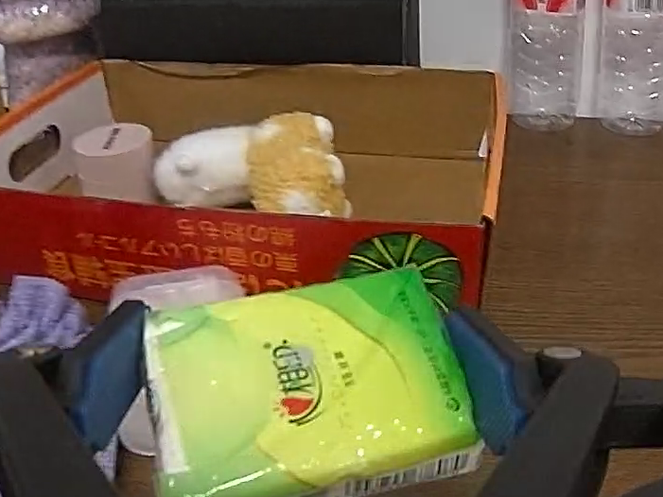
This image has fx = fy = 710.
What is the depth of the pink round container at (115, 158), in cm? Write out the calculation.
Real size: about 5.3 cm
Edges: (73, 164), (153, 161)
Size in pixels = sqrt((153 - 73)^2 + (164 - 161)^2) = 80 px
Distance = focal length * real size / size in pixels = 710 * 5.3 / 80 = 47.0 cm
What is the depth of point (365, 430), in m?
0.115
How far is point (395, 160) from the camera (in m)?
0.529
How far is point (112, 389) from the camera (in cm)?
10.8
